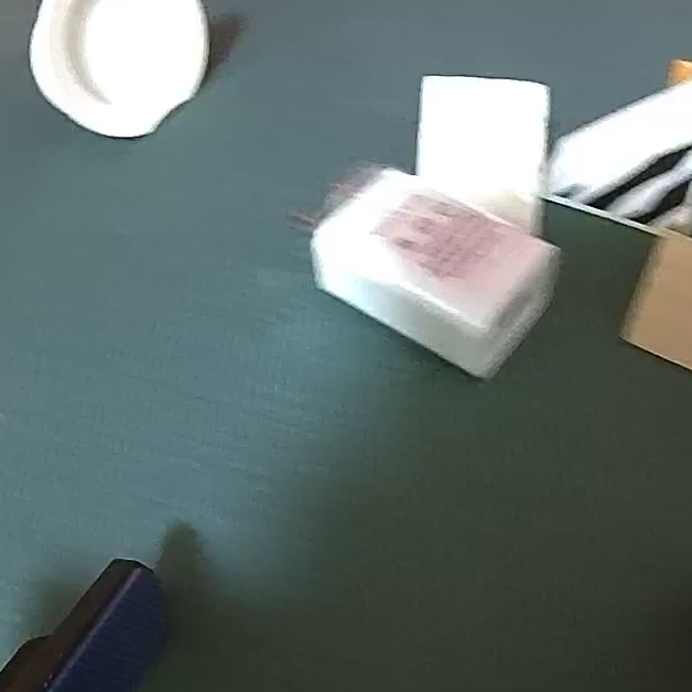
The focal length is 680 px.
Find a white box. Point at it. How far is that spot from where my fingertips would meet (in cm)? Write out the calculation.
Where the fingertips would meet: at (445, 544), depth ≈ 13.1 cm
White box: at (480, 130), depth ≈ 16.3 cm
Forward = object depth − fingertip depth = 16.3 − 13.1 = 3.2 cm
Right of the fingertips ≈ 0.9 cm
Down from the fingertips ≈ -9.4 cm
Total distance = √(forward² + right² + down²) = √(3.2² + 0.9² + (-9.4)²) = 10.0 cm
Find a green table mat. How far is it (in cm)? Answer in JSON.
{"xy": [332, 584], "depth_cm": 11.5}
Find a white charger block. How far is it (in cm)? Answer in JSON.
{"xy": [438, 276], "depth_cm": 13.0}
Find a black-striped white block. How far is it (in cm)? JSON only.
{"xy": [645, 154], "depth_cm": 15.2}
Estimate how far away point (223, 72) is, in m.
0.222
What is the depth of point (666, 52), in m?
0.232
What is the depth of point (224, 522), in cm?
12.2
